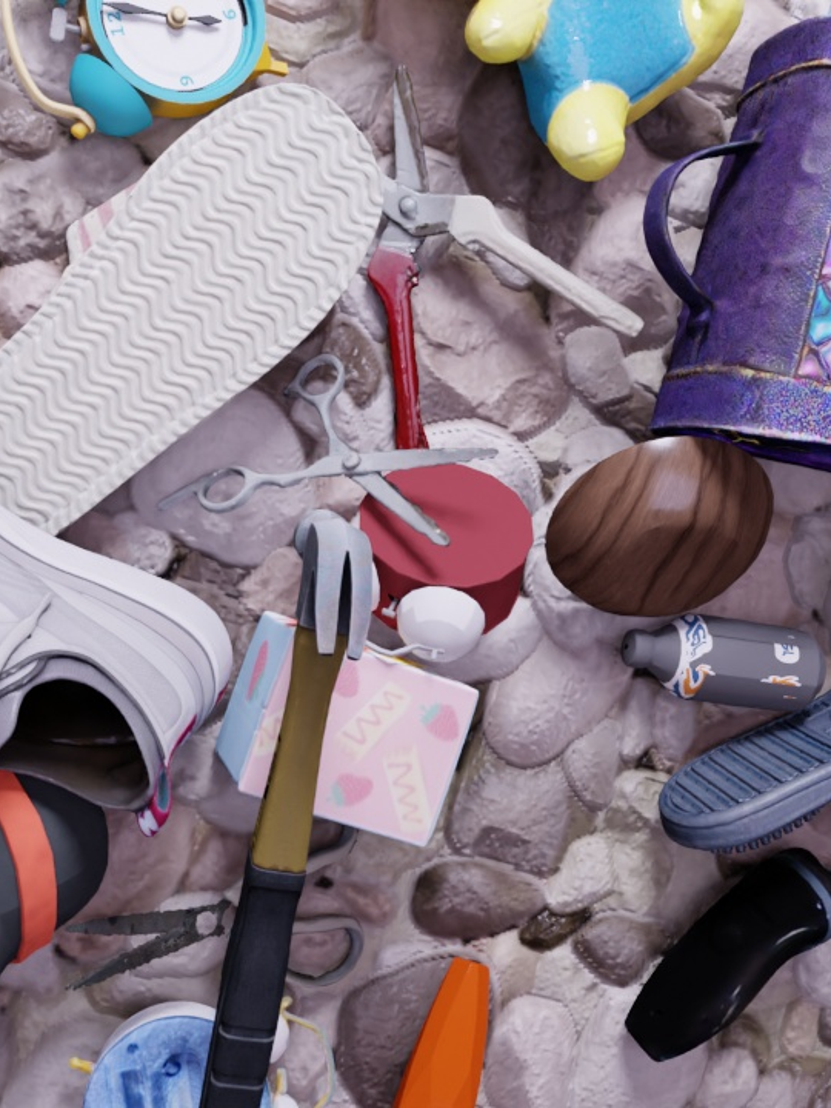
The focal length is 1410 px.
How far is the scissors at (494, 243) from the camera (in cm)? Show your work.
Opposite edges: (395, 71), (639, 333)
Real size across the view: about 17.9 cm
Size in pixels = sqrt((639 - 395)^2 + (333 - 71)^2) = 358 px
Depth = focal length * real size / size in pixels = 1410 * 17.9 / 358 = 70.5 cm
